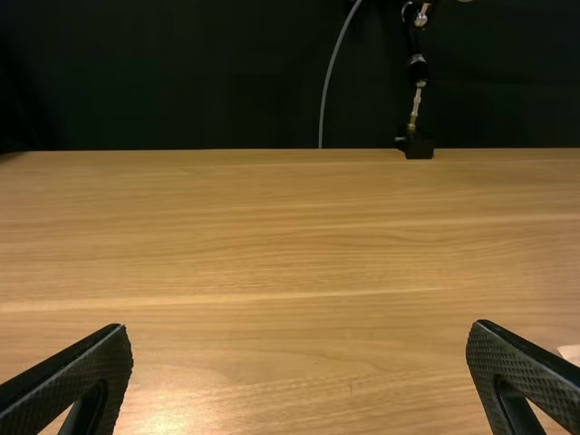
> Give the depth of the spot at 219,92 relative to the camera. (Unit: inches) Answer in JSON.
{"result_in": 25.4}
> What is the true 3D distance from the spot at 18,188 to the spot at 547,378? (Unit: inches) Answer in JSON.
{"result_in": 22.7}
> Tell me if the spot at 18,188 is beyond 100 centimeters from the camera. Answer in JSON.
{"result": false}
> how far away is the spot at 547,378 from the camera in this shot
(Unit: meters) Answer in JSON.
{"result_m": 0.060}
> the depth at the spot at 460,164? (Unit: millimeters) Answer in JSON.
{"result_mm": 575}
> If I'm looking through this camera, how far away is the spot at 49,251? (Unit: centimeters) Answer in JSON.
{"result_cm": 35.3}
